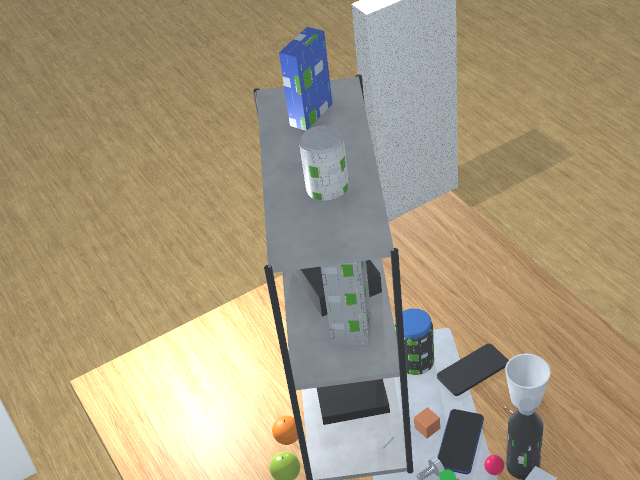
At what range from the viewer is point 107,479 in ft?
9.423

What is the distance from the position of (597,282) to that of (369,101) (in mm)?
957

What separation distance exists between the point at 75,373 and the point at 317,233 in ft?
5.930

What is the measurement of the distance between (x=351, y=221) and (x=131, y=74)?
3052mm

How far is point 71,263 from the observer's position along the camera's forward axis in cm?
357.1

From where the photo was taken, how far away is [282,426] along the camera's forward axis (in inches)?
80.23

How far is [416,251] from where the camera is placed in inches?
96.54

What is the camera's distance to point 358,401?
81.96 inches

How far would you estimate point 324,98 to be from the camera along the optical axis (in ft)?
6.053

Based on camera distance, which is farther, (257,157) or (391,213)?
(257,157)

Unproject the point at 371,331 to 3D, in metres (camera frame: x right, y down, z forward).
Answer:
(0.097, 0.172, 1.853)

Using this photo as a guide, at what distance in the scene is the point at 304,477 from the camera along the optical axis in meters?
2.006

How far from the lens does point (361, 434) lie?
80.80 inches

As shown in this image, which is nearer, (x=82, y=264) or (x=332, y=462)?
(x=332, y=462)

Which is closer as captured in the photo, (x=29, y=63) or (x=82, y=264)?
(x=82, y=264)

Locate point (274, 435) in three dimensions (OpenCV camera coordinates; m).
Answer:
(-0.095, 0.407, 2.046)

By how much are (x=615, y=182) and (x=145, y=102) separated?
2.001 m
